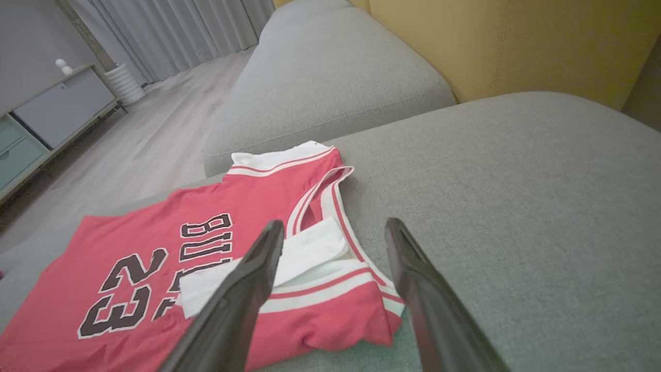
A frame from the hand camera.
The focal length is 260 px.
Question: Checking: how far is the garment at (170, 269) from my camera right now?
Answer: 0.251 meters.

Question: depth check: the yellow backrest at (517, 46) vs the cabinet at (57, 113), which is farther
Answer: The cabinet.

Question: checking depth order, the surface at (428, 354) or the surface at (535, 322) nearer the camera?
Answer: The surface at (428, 354).

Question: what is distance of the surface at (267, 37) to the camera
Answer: 1.181 meters.

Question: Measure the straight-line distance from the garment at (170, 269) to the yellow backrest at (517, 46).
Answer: 0.563 meters.

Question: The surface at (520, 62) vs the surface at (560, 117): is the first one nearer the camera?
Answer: No.

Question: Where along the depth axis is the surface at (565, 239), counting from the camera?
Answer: 0.178 meters.

